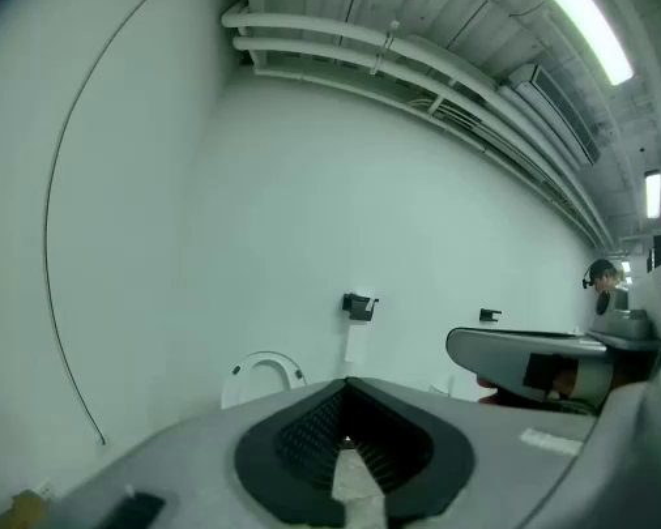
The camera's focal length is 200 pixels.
- real distance the spot at (x=436, y=271) to the spot at (x=417, y=371): 706 mm
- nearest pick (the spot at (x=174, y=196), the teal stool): teal stool not found
